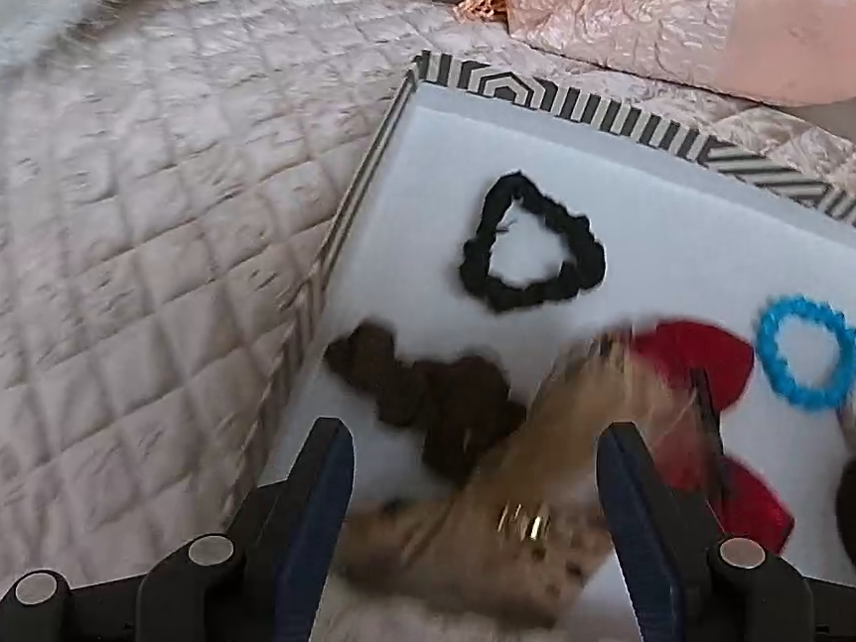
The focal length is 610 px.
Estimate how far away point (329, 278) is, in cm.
21.8
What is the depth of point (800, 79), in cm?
32.5
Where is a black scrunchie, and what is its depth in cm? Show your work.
Pixel: (581, 272)
Opposite edges: (479, 223), (579, 292)
Size in the image = sqrt((579 - 479)**2 + (292 - 223)**2) = 121 px
Physical size ~ 5.0 cm
Depth = focal length * physical size / size in the image = 610 * 5.0 / 121 = 25.2 cm
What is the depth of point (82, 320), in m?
0.22
